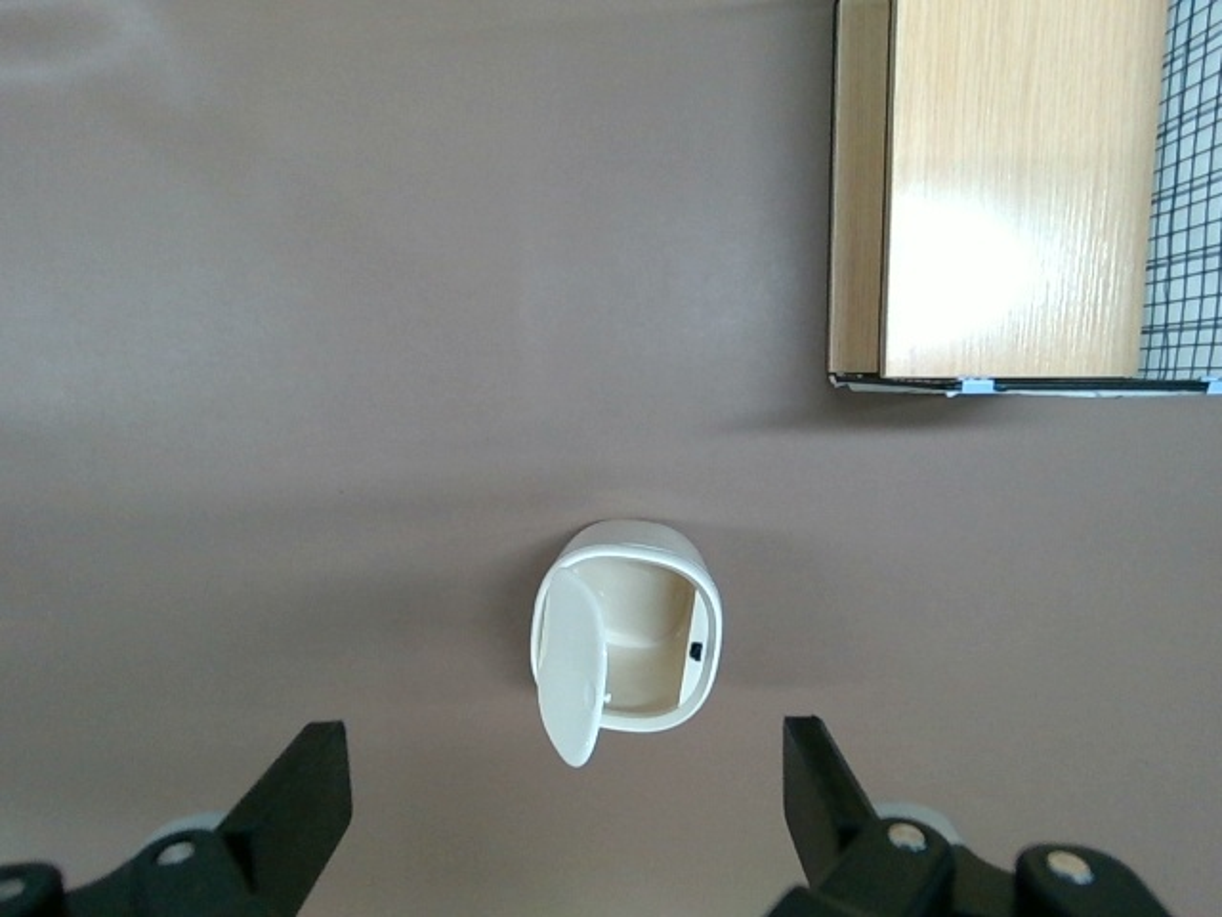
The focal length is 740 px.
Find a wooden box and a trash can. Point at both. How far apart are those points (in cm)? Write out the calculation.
Wooden box: pixel (1003, 193), depth ≈ 45.1 cm
Trash can: pixel (632, 640), depth ≈ 64.8 cm
Gap in the image plane ≈ 39.5 cm
Depth gap = 64.8 − 45.1 = 19.7 cm
Straight-line distance = √(gap in the image plane² + depth gap²) = √(39.5² + 19.7²) = 44.1 cm
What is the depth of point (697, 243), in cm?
61.4
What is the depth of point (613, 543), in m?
0.536
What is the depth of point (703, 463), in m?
0.635
